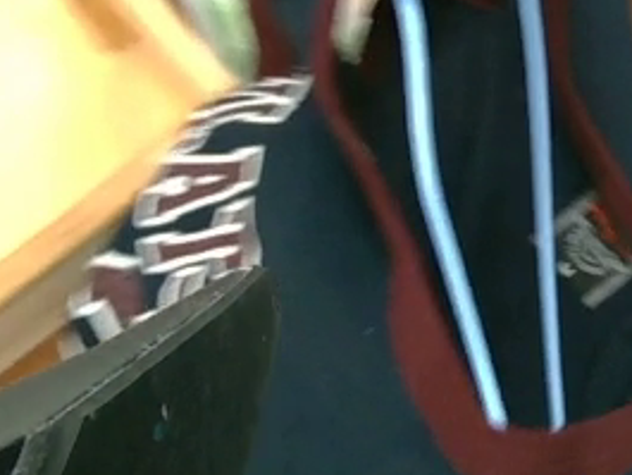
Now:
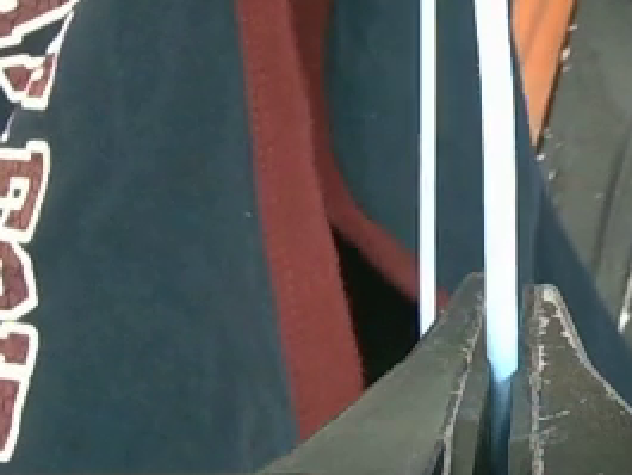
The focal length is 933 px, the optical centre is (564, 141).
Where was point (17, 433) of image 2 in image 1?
out of view
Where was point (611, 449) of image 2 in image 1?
on the gripper
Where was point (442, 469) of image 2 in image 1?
on the gripper
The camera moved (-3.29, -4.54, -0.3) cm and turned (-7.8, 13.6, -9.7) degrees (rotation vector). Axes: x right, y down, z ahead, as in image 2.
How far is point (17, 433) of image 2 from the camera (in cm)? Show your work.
Same point in image 1: out of view, so can't triangulate
Depth ≈ 27.3 cm
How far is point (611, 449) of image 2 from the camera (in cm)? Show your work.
Same point in image 1: it moves with the camera, so can't triangulate
Depth ≈ 8.0 cm
